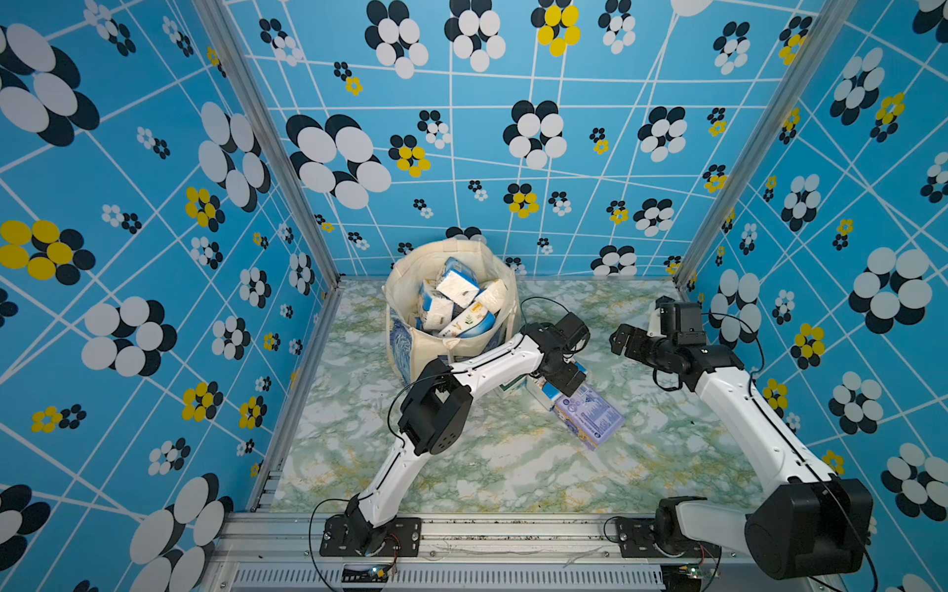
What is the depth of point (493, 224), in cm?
112.3
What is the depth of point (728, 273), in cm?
103.8
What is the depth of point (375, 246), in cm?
117.0
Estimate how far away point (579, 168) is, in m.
0.97
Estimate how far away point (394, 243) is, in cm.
116.6
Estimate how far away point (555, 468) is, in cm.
84.4
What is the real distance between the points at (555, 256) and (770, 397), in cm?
68.5
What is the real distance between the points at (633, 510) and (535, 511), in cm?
21.2
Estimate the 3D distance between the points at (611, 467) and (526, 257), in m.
0.67
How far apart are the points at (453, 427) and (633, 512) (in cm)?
51.3
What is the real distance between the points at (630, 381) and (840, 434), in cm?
41.0
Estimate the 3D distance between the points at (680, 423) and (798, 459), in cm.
50.3
